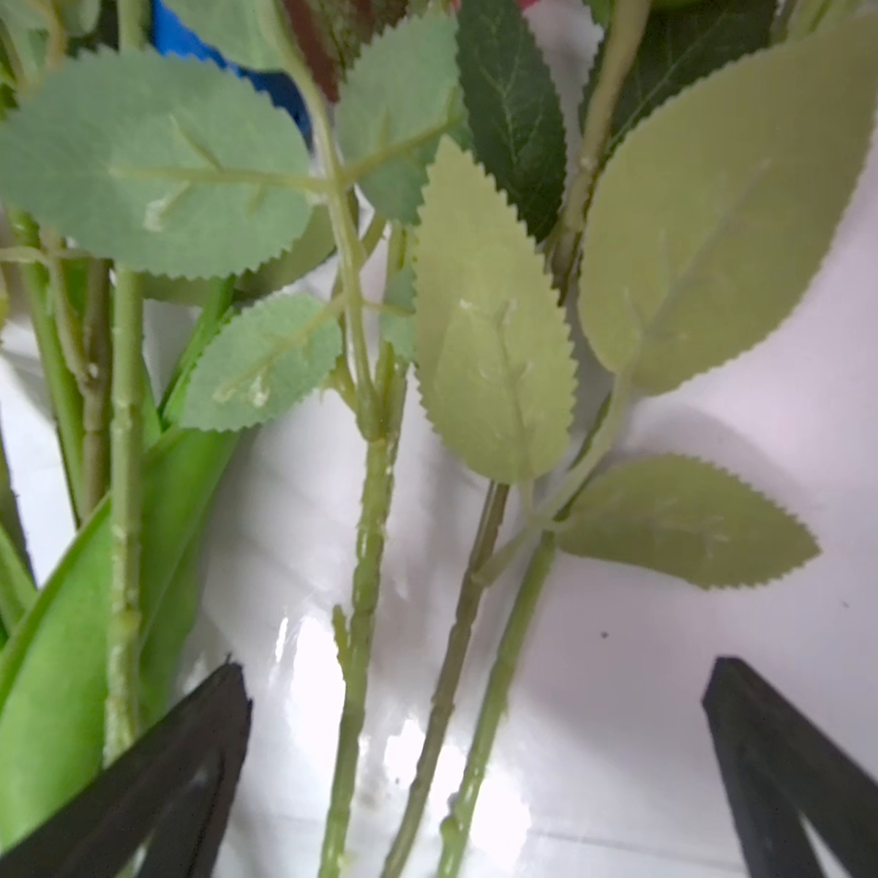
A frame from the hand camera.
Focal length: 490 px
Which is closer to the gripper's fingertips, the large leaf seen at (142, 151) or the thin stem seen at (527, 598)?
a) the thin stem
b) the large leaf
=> a) the thin stem
